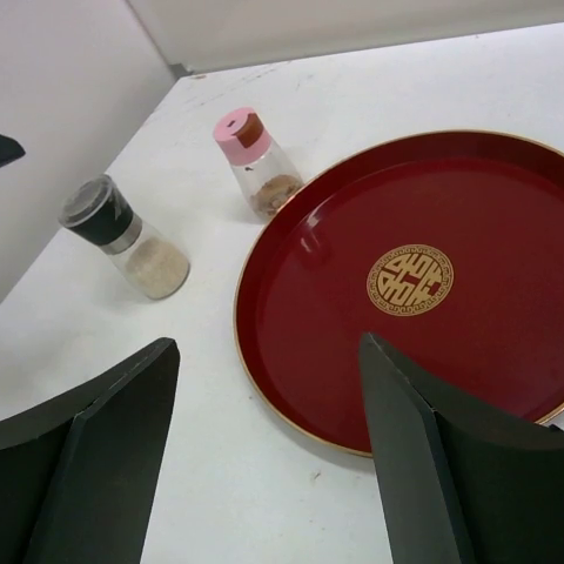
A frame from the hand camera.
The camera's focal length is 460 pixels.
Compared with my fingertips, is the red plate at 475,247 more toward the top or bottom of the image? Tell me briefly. The red plate at 475,247 is nearer the top of the image than the fingertips.
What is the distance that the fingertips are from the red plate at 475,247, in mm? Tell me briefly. The red plate at 475,247 lies roughly 277 millimeters from the fingertips.
